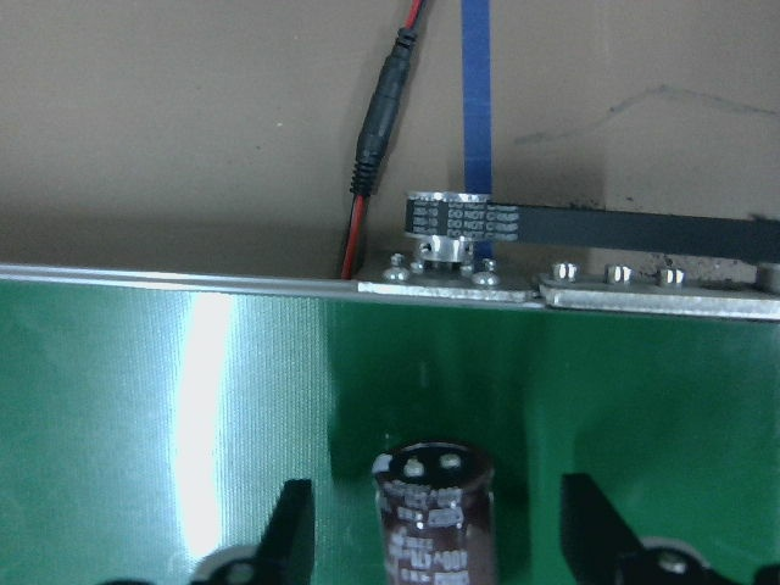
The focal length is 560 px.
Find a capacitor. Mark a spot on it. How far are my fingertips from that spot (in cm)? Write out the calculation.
Where the fingertips would meet: pixel (435, 500), depth ~ 16.0 cm
Capacitor: pixel (434, 496), depth ~ 13.4 cm
Forward = object depth - fingertip depth = 13.4 - 16.0 = -2.6 cm
Right of the fingertips ~ -0.2 cm
Down from the fingertips ~ -1.0 cm
Distance = sqrt(forward**2 + right**2 + down**2) = sqrt((-2.6)**2 + (-0.2)**2 + (-1.0)**2) = 2.8 cm
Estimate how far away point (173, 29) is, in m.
0.207
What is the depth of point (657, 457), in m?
0.155
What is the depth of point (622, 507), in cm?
15.9
